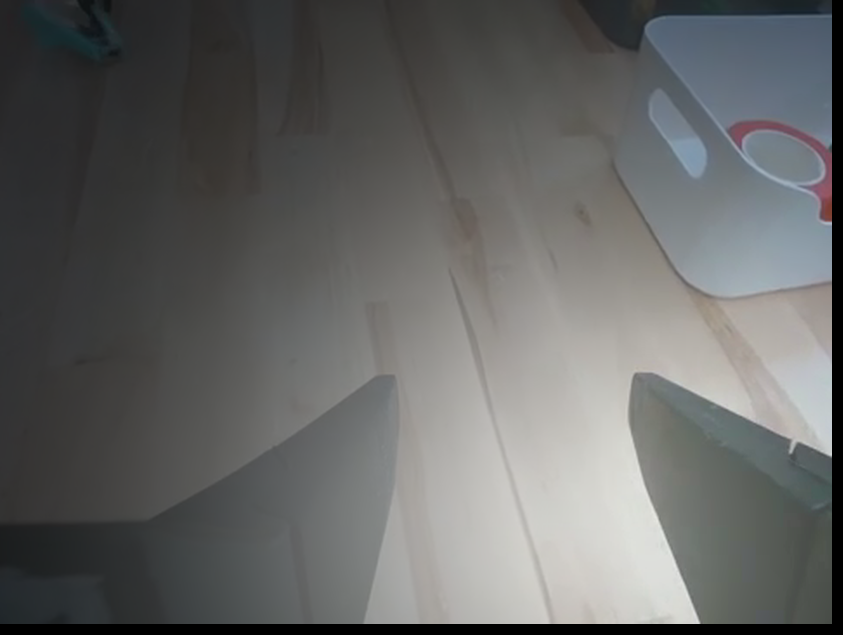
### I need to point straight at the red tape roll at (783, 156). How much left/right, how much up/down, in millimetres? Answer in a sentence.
That's 149 mm right and 29 mm up.

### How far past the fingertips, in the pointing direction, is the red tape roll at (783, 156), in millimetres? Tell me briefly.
205 mm along the approach axis.

